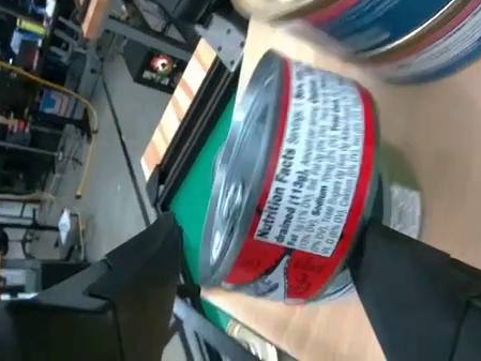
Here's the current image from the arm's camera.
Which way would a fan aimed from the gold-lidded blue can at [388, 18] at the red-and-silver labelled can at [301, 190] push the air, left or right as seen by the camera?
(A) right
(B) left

B

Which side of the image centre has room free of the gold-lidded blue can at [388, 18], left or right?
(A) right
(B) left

B

